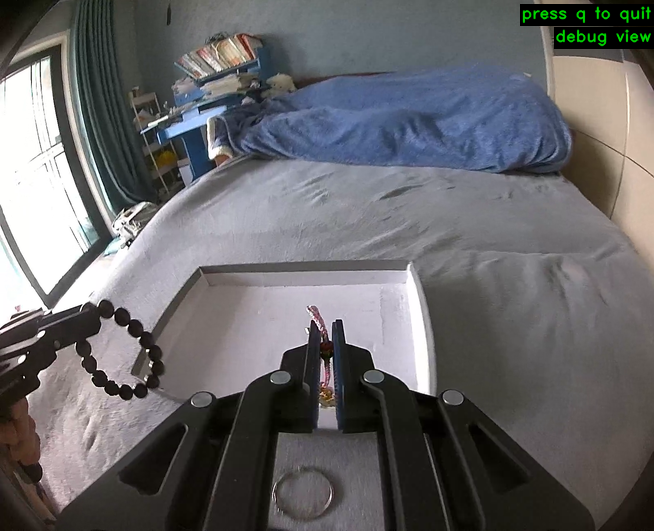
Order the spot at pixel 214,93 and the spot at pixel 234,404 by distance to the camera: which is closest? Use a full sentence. Between the spot at pixel 214,93 and the spot at pixel 234,404, the one closer to the camera is the spot at pixel 234,404.
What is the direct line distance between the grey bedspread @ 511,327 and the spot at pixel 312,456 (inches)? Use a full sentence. The grey bedspread @ 511,327 and the spot at pixel 312,456 sit about 9 inches from each other.
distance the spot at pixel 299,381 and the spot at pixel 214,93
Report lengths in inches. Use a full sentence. The distance from the spot at pixel 299,381 to the spot at pixel 214,93 is 54 inches.
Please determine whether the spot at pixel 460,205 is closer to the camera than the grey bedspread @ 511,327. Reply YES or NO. NO
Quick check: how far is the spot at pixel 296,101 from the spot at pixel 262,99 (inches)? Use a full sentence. Taking depth into account, the spot at pixel 296,101 and the spot at pixel 262,99 are 18 inches apart.
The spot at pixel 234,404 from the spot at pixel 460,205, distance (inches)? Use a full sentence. Taking depth into account, the spot at pixel 234,404 and the spot at pixel 460,205 are 20 inches apart.
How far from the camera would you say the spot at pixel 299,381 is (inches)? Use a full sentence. The distance between the lens and the spot at pixel 299,381 is 3 inches.
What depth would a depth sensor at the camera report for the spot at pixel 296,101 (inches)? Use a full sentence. In camera coordinates, the spot at pixel 296,101 has a depth of 39 inches.
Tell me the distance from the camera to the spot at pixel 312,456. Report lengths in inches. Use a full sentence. The photo places the spot at pixel 312,456 at a depth of 6 inches.
